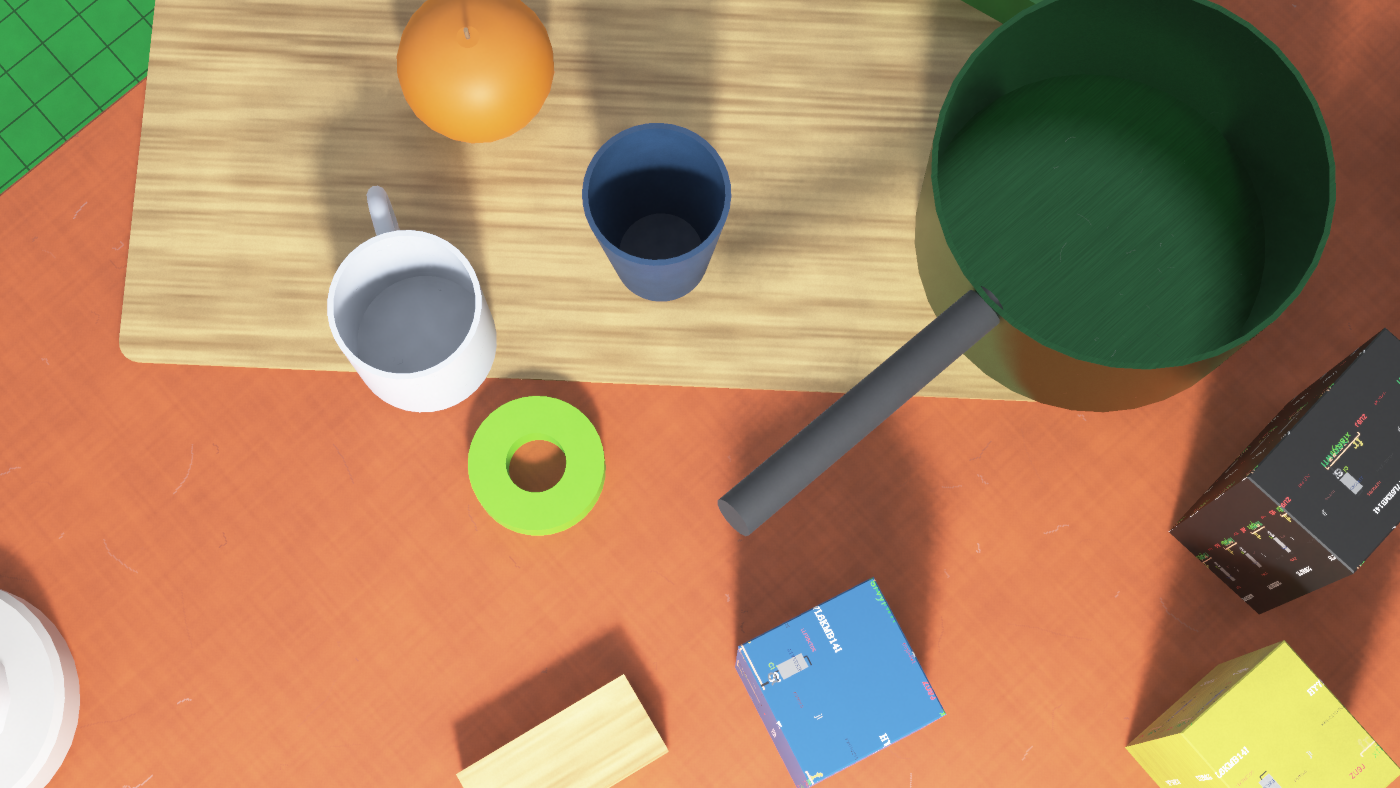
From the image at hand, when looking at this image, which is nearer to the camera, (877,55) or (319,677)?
(319,677)

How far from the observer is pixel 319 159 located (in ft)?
3.819

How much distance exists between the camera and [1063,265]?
1.146 meters

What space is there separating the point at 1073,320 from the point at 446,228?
13.58 inches

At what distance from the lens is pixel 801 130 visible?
3.829 ft

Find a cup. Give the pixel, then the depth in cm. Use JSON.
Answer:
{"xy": [657, 207], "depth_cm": 114.5}

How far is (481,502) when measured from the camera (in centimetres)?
110.6

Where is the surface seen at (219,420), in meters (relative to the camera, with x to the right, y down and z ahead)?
(-0.259, 0.014, 1.135)

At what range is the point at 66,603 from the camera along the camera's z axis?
111.4 cm

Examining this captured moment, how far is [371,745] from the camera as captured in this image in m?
1.098

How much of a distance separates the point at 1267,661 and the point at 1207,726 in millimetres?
42

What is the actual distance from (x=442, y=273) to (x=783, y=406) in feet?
0.647

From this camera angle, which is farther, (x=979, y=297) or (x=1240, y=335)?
(x=1240, y=335)

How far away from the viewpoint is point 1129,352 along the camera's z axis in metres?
1.136

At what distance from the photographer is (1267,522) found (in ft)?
3.231

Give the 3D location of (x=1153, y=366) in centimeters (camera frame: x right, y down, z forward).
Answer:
(21.9, -1.3, 102.0)

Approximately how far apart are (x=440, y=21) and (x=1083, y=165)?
0.358 meters

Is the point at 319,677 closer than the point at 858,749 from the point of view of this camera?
No
